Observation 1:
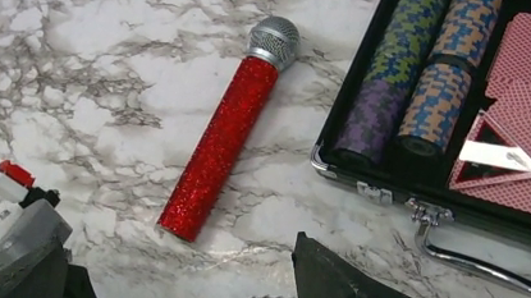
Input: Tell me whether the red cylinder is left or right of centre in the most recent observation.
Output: left
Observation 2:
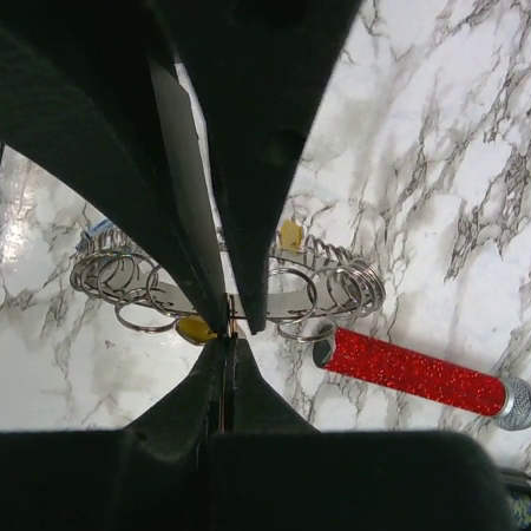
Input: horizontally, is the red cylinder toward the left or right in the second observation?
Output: right
